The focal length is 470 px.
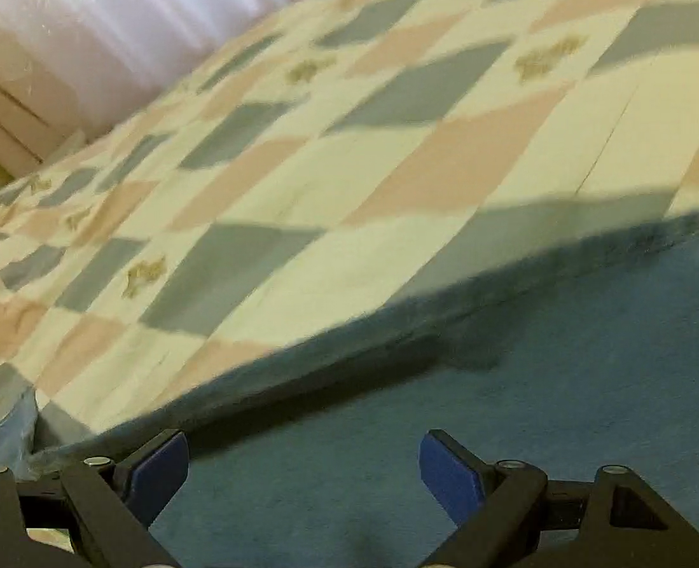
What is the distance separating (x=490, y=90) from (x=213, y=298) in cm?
32.7

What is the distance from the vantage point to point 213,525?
0.274m

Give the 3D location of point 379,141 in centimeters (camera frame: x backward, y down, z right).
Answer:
(-44.8, -13.9, 3.1)

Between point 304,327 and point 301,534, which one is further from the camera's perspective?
point 304,327

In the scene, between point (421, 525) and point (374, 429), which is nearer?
point (421, 525)

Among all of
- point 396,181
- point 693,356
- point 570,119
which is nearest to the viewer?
point 693,356

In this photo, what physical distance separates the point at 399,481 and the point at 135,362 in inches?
12.77

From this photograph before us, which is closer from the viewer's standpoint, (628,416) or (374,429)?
(628,416)

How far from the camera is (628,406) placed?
185mm

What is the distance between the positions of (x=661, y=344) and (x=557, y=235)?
0.340 feet

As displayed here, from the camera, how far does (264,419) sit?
1.002 feet

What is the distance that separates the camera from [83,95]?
5.003 ft

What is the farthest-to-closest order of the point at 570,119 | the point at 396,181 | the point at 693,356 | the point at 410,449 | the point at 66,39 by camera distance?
the point at 66,39
the point at 396,181
the point at 570,119
the point at 410,449
the point at 693,356

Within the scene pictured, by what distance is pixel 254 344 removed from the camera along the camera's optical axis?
0.365m

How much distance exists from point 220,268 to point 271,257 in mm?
63

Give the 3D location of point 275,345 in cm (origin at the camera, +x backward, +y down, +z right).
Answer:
(-35.1, 4.6, -5.5)

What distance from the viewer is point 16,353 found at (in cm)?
63.5

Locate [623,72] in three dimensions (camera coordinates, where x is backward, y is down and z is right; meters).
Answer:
(-0.292, -0.165, 0.211)

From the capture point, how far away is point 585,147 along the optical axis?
288 millimetres

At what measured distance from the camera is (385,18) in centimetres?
63.5

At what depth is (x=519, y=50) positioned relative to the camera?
0.417m

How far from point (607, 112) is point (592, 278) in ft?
0.464

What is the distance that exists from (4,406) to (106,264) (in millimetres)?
284
